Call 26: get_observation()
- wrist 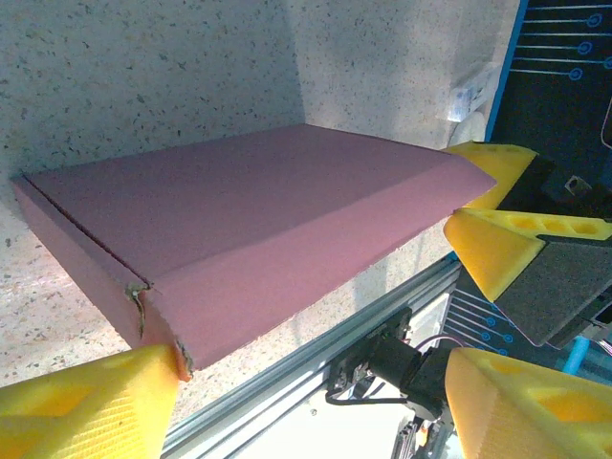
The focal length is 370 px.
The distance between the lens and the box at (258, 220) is 13.4 centimetres.
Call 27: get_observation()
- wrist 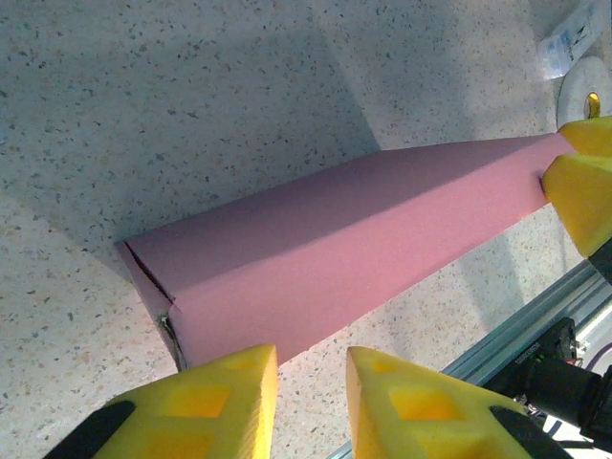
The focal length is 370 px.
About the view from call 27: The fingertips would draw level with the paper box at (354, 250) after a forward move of 3.3 centimetres.
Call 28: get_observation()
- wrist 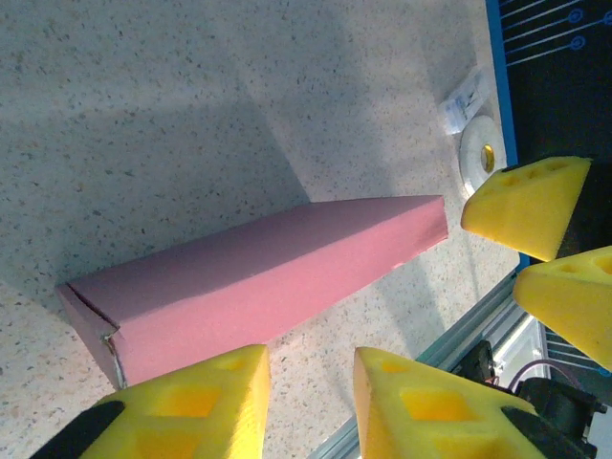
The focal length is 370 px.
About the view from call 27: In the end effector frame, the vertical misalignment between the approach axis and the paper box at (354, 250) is 1.5 centimetres up.
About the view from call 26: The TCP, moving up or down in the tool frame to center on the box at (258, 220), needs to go 1.5 centimetres up.
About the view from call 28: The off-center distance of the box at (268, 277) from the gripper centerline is 1.7 centimetres left.
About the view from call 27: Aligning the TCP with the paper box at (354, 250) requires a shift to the right.
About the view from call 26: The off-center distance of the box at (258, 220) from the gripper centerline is 1.9 centimetres left.
